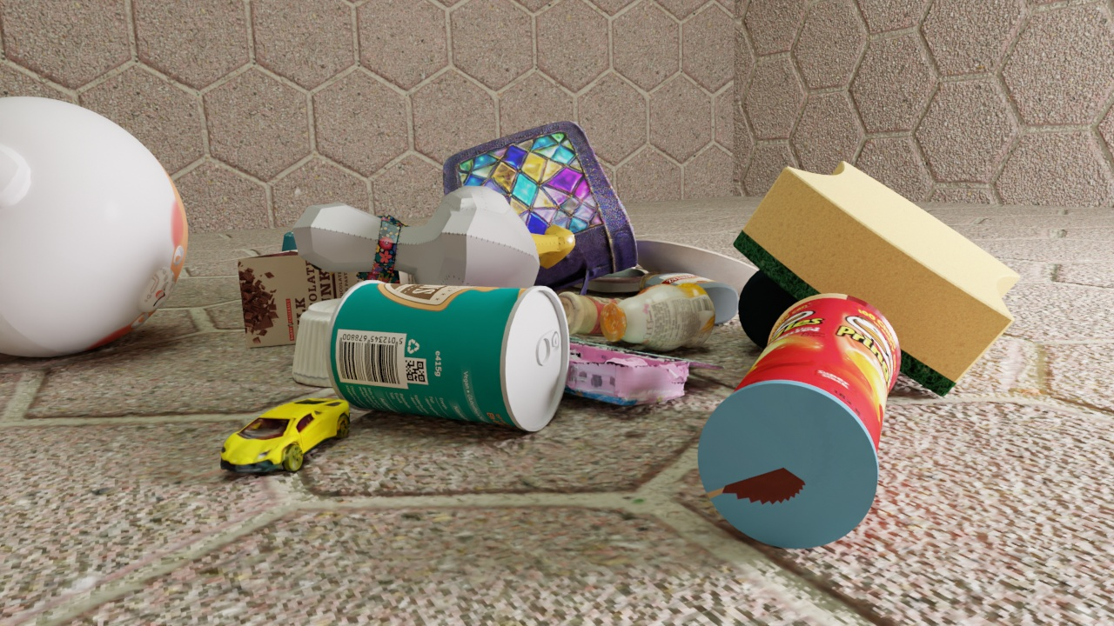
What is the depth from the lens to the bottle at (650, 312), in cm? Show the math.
Edge pixels: (600, 320), (715, 316)
Actual size parallel to the image plane ~ 10.8 cm
Apparent size = sqrt((715 - 600)**2 + (320 - 316)**2) = 115 px
Focal length ~ 800 px
Depth = focal length * actual size / apparent size = 800 * 10.8 / 115 = 75.1 cm
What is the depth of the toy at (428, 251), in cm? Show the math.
Edge pixels: (294, 236), (574, 236)
Actual size parallel to the image plane ~ 27.0 cm
Apparent size = 574 - 294 = 280 px
Depth = focal length * actual size / apparent size = 800 * 27.0 / 280 = 77.1 cm
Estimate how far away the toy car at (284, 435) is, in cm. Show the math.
Edge pixels: (233, 472), (343, 399)
Actual size parallel to the image plane ~ 8.7 cm
Apparent size = sqrt((343 - 233)**2 + (472 - 399)**2) = 132 px
Depth = focal length * actual size / apparent size = 800 * 8.7 / 132 = 52.7 cm
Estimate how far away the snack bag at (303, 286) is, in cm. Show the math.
Edge pixels: (238, 282), (358, 282)
Actual size parallel to the image plane ~ 13.5 cm
Apparent size = 358 - 238 = 120 px
Depth = focal length * actual size / apparent size = 800 * 13.5 / 120 = 90.0 cm
